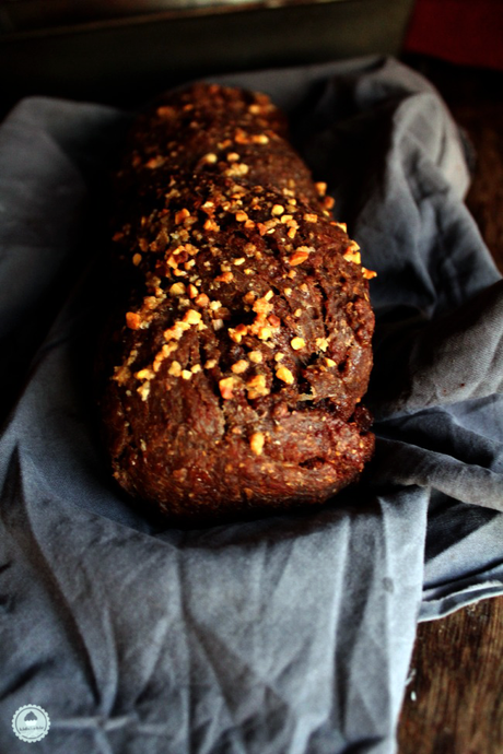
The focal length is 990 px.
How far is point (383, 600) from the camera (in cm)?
40.0
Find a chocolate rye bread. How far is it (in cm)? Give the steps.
Pixel: (231, 317)
Opposite edges: (211, 87), (247, 510)
Span in the image = sqrt((247 - 211)^2 + (510 - 87)^2) = 425 px
Physical span ≈ 18.5 cm
Distance from the camera = focal length * physical span / span in the image = 990 * 18.5 / 425 = 43.1 cm
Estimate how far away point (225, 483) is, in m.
0.418
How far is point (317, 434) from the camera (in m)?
0.421
